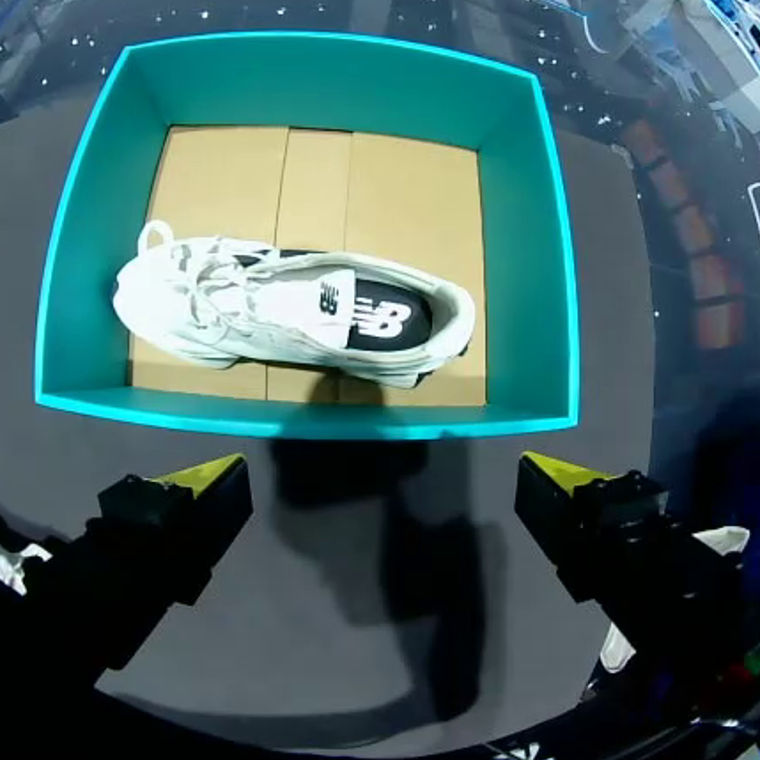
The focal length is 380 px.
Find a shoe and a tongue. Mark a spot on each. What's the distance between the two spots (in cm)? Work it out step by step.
Shoe: pixel (211, 300), depth ~ 23.8 cm
Tongue: pixel (314, 307), depth ~ 24.5 cm
Offset in the image plane ~ 7.2 cm
Depth offset = 24.5 - 23.8 = 0.7 cm
Straight-line distance = sqrt(offset in the image plane**2 + depth offset**2) = sqrt(7.2**2 + 0.7**2) = 7.2 cm
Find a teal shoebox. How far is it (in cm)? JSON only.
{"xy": [342, 82], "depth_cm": 28.7}
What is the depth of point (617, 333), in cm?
40.8
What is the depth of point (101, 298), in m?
0.249
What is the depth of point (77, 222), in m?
0.199
